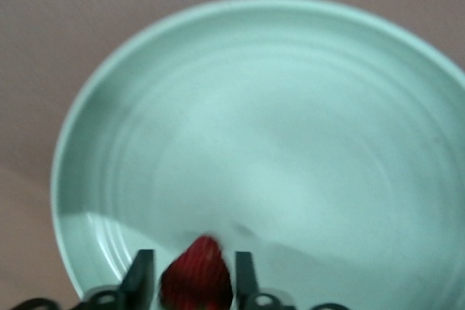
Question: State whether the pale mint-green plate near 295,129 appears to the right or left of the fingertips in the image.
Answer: right

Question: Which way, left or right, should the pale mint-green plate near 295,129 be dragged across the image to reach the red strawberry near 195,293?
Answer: left

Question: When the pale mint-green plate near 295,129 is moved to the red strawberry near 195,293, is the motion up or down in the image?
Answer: down

